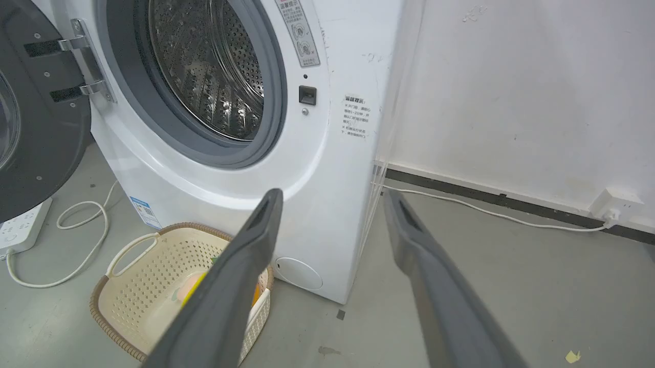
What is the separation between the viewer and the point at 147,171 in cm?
54.0

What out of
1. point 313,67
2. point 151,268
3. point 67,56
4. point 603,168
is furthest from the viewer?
point 603,168

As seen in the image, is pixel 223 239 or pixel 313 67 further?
pixel 223 239

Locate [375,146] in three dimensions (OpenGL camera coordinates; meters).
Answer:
(0.060, 0.072, -0.319)

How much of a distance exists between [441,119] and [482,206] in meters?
0.329

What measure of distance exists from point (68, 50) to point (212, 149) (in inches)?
10.82

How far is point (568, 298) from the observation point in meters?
0.626

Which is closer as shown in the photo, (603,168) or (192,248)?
(192,248)

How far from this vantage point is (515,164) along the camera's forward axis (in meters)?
0.731

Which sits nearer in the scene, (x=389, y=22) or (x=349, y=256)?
(x=389, y=22)

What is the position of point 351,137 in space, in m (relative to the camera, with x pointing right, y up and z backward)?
(0.030, 0.084, -0.320)

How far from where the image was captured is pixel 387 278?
26.10 inches

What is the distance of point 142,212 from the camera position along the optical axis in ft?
2.198

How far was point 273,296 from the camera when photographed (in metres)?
0.616

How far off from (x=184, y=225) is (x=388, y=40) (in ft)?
1.772

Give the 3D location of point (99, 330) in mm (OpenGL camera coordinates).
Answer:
(-518, -291, -538)

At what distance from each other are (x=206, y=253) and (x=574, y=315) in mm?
916

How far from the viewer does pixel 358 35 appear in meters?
0.253

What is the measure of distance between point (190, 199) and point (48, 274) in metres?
0.501

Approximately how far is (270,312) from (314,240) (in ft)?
0.823

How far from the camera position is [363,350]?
0.536 meters

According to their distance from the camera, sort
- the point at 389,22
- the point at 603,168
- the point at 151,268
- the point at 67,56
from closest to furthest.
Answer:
the point at 389,22
the point at 67,56
the point at 151,268
the point at 603,168

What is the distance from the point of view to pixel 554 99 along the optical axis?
1.994 ft
